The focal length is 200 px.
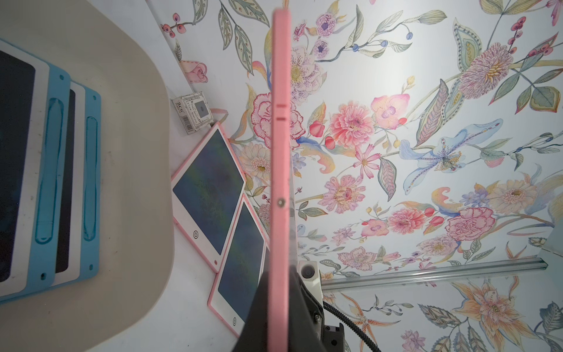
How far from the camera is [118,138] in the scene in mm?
247

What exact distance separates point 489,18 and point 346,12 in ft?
0.89

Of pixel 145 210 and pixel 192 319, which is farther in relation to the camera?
pixel 192 319

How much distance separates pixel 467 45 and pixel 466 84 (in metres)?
0.08

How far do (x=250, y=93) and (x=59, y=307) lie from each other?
43.5 centimetres

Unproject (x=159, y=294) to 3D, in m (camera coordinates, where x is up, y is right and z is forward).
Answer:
(-0.101, -0.105, 0.173)

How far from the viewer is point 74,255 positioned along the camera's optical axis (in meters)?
0.18

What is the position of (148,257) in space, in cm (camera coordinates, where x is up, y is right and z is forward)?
(-8.2, -13.3, 20.1)

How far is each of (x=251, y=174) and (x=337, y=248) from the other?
0.46m

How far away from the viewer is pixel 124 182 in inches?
9.13

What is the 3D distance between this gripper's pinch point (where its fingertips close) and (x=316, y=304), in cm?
17.8

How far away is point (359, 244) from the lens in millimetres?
764

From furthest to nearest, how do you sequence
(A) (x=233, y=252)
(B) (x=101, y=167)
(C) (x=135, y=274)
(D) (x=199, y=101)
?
(A) (x=233, y=252)
(D) (x=199, y=101)
(B) (x=101, y=167)
(C) (x=135, y=274)

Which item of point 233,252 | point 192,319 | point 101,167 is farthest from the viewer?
point 233,252

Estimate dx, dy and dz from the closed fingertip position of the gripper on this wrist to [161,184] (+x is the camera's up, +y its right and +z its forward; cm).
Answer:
(3.8, -12.9, 12.0)

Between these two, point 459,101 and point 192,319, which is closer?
point 192,319

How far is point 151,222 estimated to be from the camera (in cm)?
21.0

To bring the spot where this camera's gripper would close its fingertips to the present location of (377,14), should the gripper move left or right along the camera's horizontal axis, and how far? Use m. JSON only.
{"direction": "right", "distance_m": 0.189}

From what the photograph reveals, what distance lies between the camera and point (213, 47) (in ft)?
1.39

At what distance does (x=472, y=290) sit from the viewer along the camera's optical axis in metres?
0.75

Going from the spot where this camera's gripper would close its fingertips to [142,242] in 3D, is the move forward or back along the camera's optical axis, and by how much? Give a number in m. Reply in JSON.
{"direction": "forward", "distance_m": 0.113}

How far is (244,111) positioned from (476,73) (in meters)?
0.52

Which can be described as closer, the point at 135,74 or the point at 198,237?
the point at 135,74

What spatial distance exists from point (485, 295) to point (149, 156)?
1132mm

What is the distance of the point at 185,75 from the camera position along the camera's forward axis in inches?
17.97

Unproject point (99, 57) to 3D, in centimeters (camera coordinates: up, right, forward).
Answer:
(11.9, -20.0, 21.9)

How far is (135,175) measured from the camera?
0.23 metres
